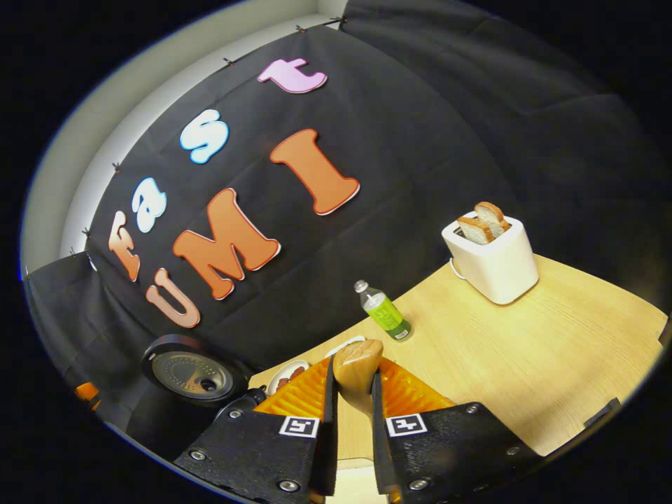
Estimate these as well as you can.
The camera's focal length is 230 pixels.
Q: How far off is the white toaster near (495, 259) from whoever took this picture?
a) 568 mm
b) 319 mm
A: b
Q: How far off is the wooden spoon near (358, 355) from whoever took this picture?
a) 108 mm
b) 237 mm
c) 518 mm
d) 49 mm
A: a
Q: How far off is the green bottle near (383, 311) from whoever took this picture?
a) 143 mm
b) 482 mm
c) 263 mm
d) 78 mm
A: b
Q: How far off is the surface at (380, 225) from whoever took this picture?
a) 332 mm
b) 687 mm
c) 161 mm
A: b
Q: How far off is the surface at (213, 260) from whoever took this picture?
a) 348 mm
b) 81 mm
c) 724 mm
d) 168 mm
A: c
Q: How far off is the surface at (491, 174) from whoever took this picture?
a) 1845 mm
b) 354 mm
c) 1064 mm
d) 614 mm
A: d
